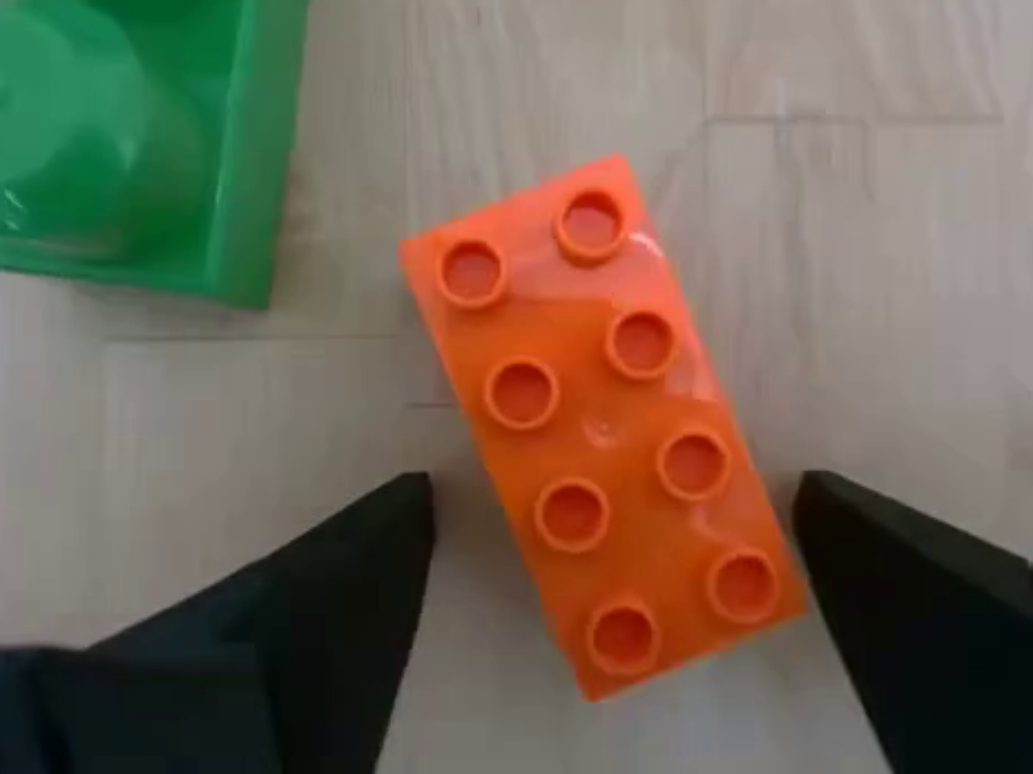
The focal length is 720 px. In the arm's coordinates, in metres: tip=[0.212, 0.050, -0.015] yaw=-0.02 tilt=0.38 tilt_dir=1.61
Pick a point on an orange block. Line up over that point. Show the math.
Orange block: at (607, 485)
Spot straight below the gripper: (614, 500)
Offset right in the picture ~ -0.003 m
Offset up in the picture ~ 0.006 m
Picture right, in the arm's axes = (cos(yaw), sin(yaw)) = (cos(-0.02), sin(-0.02)) = (1.000, -0.020)
Picture up, in the arm's axes = (-sin(yaw), cos(yaw)) = (0.020, 1.000)
Move = offset right * picture right + offset up * picture up = -0.003 * (1.000, -0.020) + 0.006 * (0.020, 1.000) = (-0.003, 0.006) m
Goal = tip + move = (0.212, 0.050) + (-0.003, 0.006) = (0.209, 0.056) m
Distance to move = sqrt((-0.003)**2 + 0.006**2) = 0.007 m
Lined up to begin with (within 0.02 m)? 0.007 < 0.02, so yes
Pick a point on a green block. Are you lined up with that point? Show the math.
Green block: at (114, 117)
Spot straight below the gripper: (614, 500)
Offset right in the picture ~ -0.056 m
Offset up in the picture ~ 0.045 m
Picture right, in the arm's axes = (cos(yaw), sin(yaw)) = (cos(-0.02), sin(-0.02)) = (1.000, -0.020)
Picture up, in the arm's axes = (-sin(yaw), cos(yaw)) = (0.020, 1.000)
Move = offset right * picture right + offset up * picture up = -0.056 * (1.000, -0.020) + 0.045 * (0.020, 1.000) = (-0.055, 0.046) m
Goal = tip + move = (0.212, 0.050) + (-0.055, 0.046) = (0.157, 0.096) m
Distance to move = sqrt((-0.055)**2 + 0.046**2) = 0.072 m
Lined up (within 0.02 m)? 0.072 >= 0.02, so no
